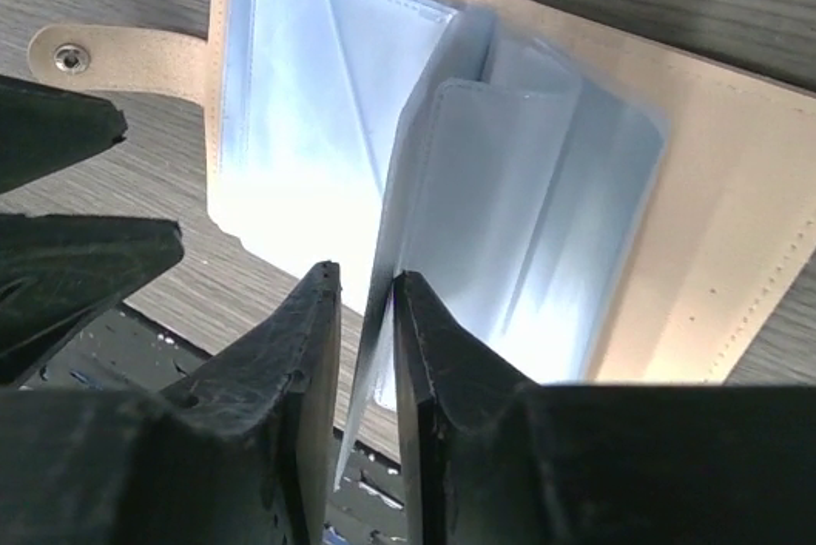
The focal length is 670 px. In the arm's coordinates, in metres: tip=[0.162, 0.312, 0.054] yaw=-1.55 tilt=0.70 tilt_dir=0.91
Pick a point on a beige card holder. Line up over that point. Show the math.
Beige card holder: pixel (772, 155)
Spot straight below the gripper: (451, 212)
Error right in the image ≈ 0.070 m
Error up in the image ≈ 0.033 m
Image right, in the arm's axes = (cos(yaw), sin(yaw)) = (cos(-1.55), sin(-1.55)) = (0.021, -1.000)
Image up, in the arm's axes = (-sin(yaw), cos(yaw)) = (1.000, 0.021)
Move = error right * image right + error up * image up = 0.070 * (0.021, -1.000) + 0.033 * (1.000, 0.021) = (0.034, -0.069) m
New position = tip + move = (0.162, 0.312) + (0.034, -0.069) = (0.196, 0.243) m
Distance to move = sqrt(0.034^2 + (-0.069)^2) = 0.077 m
Lined up before the move (within 0.02 m)? 0.077 >= 0.02, so no
